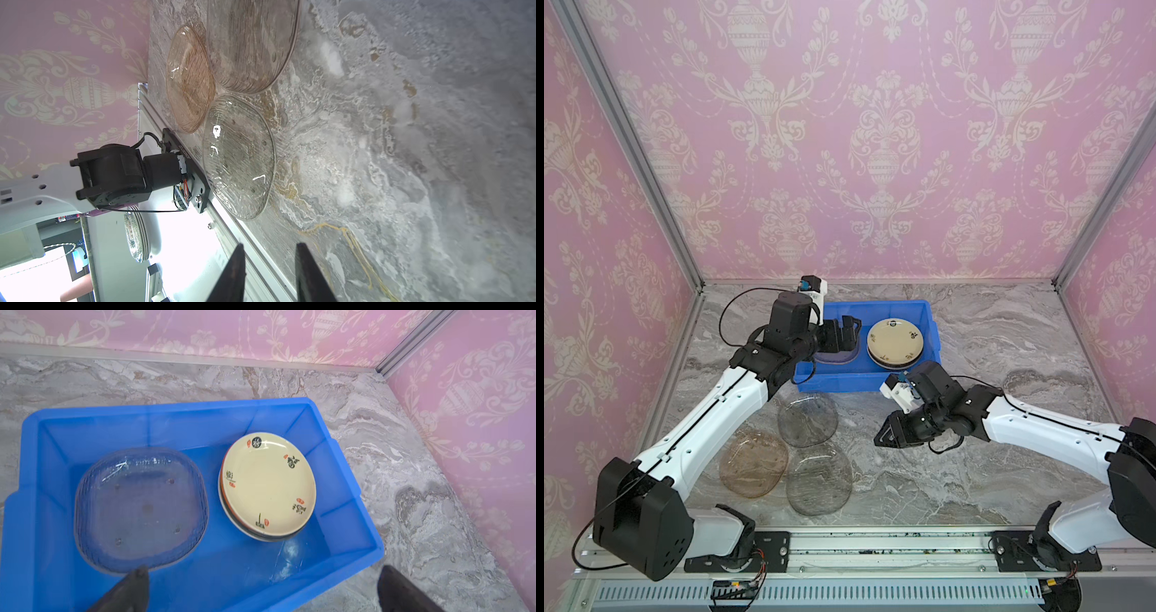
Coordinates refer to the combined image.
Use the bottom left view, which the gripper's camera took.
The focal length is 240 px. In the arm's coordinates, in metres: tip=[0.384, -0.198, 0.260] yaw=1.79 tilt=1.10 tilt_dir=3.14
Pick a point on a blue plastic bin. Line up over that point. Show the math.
Blue plastic bin: at (165, 408)
Spot straight below the gripper: (183, 599)
Gap right in the image ≈ -0.066 m
Gap up in the image ≈ 0.180 m
Image right, in the arm's axes = (cos(yaw), sin(yaw)) = (cos(1.79), sin(1.79)) = (-0.217, 0.976)
Image up, in the arm's axes = (-sin(yaw), cos(yaw)) = (-0.976, -0.217)
Move = gap right × image right + gap up × image up = -0.066 × (-0.217, 0.976) + 0.180 × (-0.976, -0.217) = (-0.161, -0.103) m
Goal = tip + move = (0.384, -0.198) + (-0.161, -0.103) = (0.223, -0.301) m
Length of the move = √((-0.161)² + (-0.103)²) = 0.191 m
Lined up to begin with (within 0.02 m)? 0.191 ≥ 0.02, so no
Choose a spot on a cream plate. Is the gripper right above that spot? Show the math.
Cream plate: at (270, 480)
Spot straight below the gripper: (183, 599)
Gap right in the image ≈ 0.103 m
Gap up in the image ≈ 0.148 m
Image right, in the arm's axes = (cos(yaw), sin(yaw)) = (cos(1.79), sin(1.79)) = (-0.217, 0.976)
Image up, in the arm's axes = (-sin(yaw), cos(yaw)) = (-0.976, -0.217)
Move = gap right × image right + gap up × image up = 0.103 × (-0.217, 0.976) + 0.148 × (-0.976, -0.217) = (-0.167, 0.068) m
Goal = tip + move = (0.384, -0.198) + (-0.167, 0.068) = (0.217, -0.130) m
Length of the move = √((-0.167)² + 0.068²) = 0.180 m
Lined up (within 0.02 m)? 0.180 ≥ 0.02, so no
